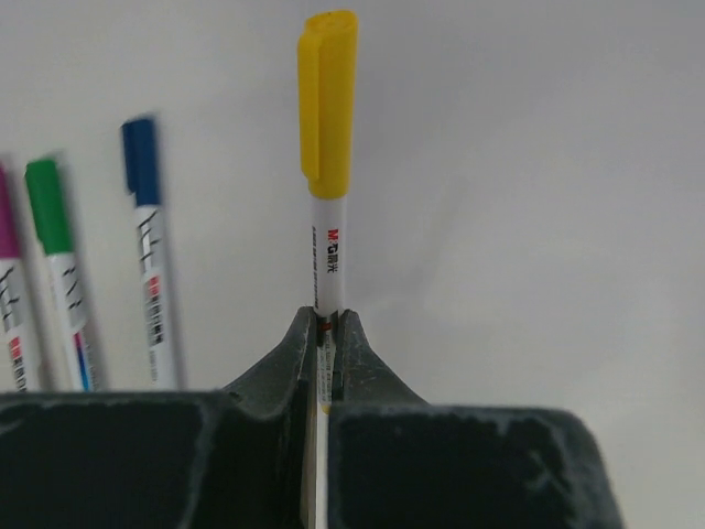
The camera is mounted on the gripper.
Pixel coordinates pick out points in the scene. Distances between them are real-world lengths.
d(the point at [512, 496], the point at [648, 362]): 27.7 centimetres
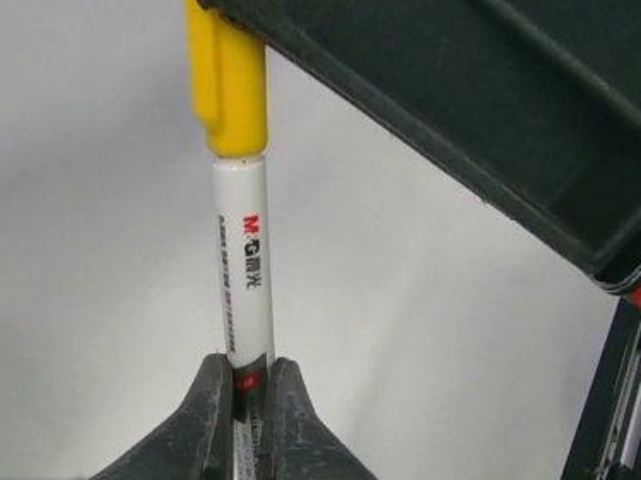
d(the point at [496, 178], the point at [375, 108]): 2.4 centimetres
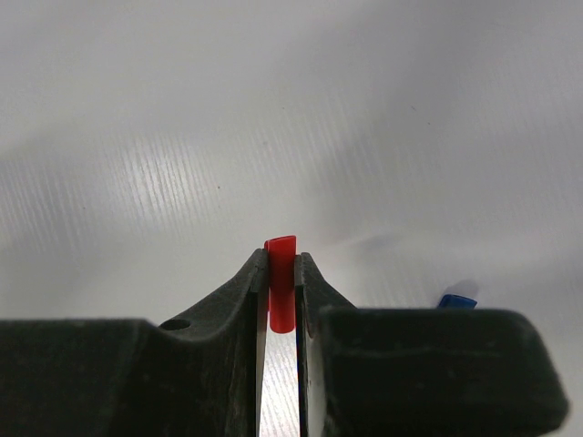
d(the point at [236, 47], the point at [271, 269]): 13.5 centimetres
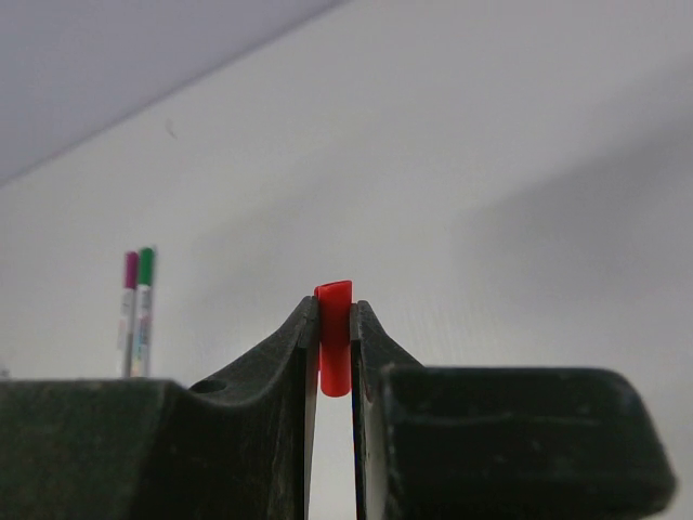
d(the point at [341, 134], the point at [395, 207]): 10.0 centimetres
